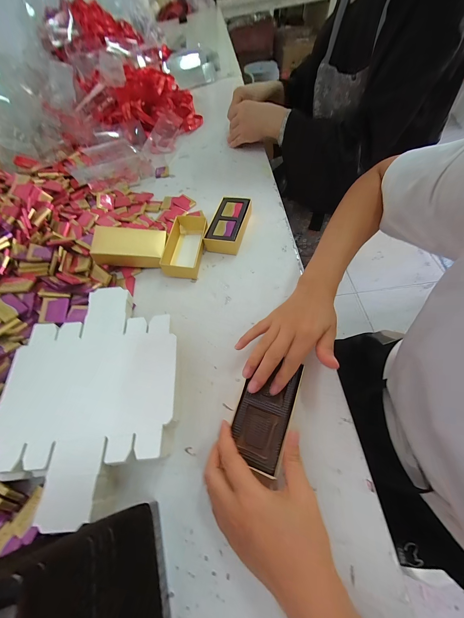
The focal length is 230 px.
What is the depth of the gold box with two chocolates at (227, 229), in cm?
40.9
